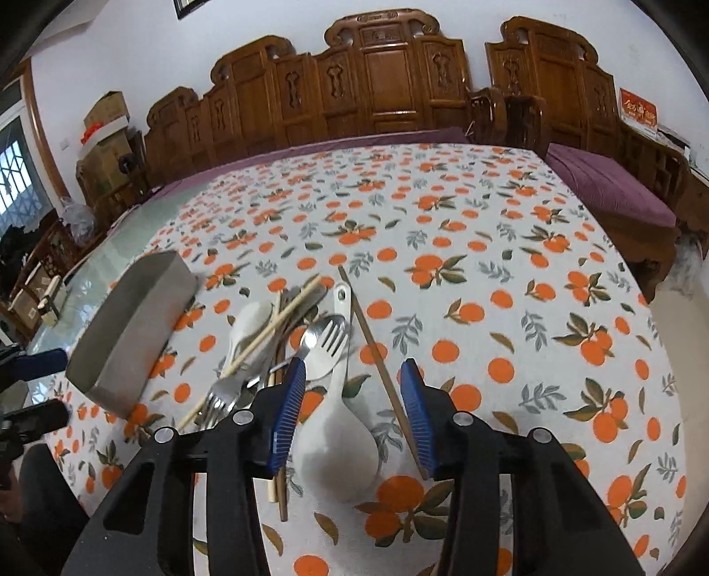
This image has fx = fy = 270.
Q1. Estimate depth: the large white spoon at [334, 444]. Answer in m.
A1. Somewhere near 0.144 meters.

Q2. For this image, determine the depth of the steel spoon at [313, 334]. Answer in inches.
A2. Its depth is about 8.4 inches.

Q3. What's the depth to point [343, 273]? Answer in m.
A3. That's 0.273 meters.

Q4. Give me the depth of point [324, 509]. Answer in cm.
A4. Estimated at 13.1 centimeters.

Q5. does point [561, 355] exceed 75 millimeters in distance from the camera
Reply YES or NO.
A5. YES

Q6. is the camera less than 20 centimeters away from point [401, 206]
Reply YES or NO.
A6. NO

